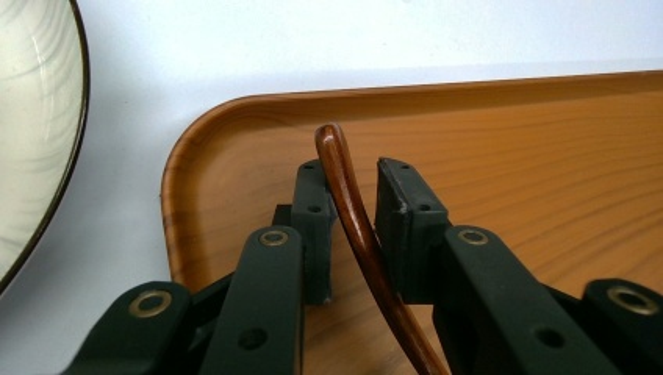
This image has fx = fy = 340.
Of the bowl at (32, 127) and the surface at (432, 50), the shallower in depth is the bowl at (32, 127).
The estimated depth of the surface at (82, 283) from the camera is 0.09 metres.
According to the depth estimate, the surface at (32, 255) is 0.09 metres from the camera.
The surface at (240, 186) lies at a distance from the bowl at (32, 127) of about 0.06 metres.
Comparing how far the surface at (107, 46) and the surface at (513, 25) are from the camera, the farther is the surface at (513, 25).
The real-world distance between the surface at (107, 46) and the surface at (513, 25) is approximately 0.20 metres.
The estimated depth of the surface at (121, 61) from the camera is 0.12 metres.
